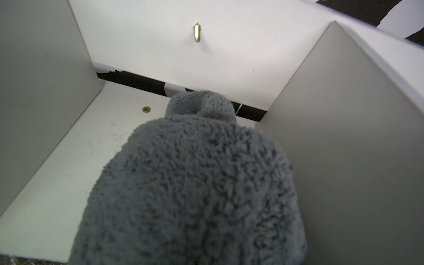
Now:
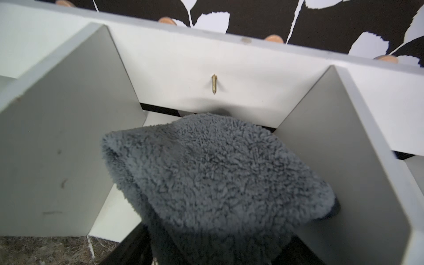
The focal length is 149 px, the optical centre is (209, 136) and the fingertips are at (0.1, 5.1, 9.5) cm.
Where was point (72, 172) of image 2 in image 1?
out of view
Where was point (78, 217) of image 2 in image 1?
out of view
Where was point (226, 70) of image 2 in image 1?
[213, 16]
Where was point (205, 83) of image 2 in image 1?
[184, 37]
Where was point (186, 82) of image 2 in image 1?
[159, 30]
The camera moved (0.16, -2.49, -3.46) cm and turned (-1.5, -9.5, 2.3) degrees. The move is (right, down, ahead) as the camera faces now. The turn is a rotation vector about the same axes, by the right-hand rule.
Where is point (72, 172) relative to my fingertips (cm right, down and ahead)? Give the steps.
Same point in image 1: out of view, so can't triangulate
Depth by eye ≈ 11.1 cm
Right of the camera ≈ -10.3 cm
Down from the camera ≈ 2.5 cm
Offset = (right, down, depth) − fingertips = (-10.3, 2.5, 11.1) − (0.1, 5.1, 9.5) = (-10.4, -2.6, 1.6) cm
Between the fingers? no
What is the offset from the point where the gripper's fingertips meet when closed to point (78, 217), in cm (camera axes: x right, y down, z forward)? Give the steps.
Same point in image 1: out of view, so can't triangulate
Depth by eye ≈ 12.4 cm
Right of the camera ≈ -11.0 cm
Down from the camera ≈ 6.3 cm
Offset = (right, down, depth) − fingertips = (-11.0, 6.3, 12.4) − (0.1, 5.1, 9.5) = (-11.1, 1.2, 2.9) cm
Between the fingers? no
